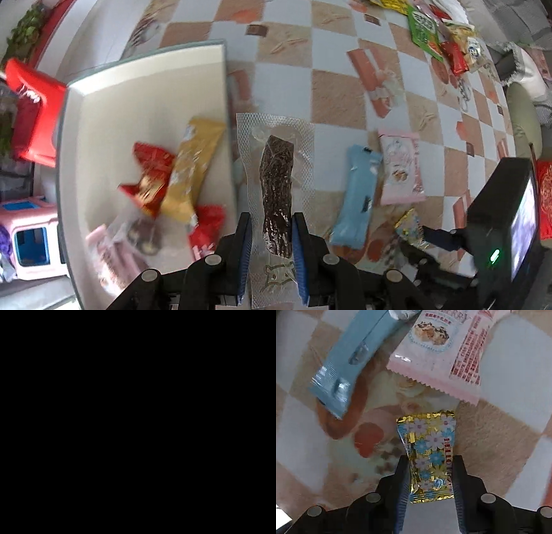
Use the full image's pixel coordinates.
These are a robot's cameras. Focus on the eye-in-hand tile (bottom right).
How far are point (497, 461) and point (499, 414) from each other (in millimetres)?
37

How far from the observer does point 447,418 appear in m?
0.13

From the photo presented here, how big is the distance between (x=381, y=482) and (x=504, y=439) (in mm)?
96

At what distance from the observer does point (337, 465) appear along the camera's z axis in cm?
16.0

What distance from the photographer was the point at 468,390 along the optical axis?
119 millimetres

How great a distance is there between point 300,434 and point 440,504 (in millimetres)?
140

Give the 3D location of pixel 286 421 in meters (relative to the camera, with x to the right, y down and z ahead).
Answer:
(-0.126, 0.002, 0.164)

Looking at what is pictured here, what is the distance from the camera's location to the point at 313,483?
0.547ft

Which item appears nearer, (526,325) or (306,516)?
(306,516)

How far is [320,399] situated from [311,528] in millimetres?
103

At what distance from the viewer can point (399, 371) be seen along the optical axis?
0.424 ft

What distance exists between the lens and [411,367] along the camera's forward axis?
0.13m

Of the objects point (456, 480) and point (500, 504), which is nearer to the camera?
point (500, 504)

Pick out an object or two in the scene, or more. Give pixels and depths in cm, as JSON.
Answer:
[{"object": "pink cranberry crisp packet", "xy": [451, 340], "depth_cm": 11.5}, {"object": "gold flowered candy packet", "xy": [431, 448], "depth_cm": 13.4}, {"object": "blue bar", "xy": [366, 343], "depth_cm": 12.9}]

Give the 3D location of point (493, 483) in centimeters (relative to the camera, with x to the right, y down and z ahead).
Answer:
(6.2, 5.0, 14.2)

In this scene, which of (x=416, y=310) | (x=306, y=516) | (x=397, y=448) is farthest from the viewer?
(x=397, y=448)

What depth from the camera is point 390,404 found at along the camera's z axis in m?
0.15

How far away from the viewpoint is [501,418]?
5.30 inches
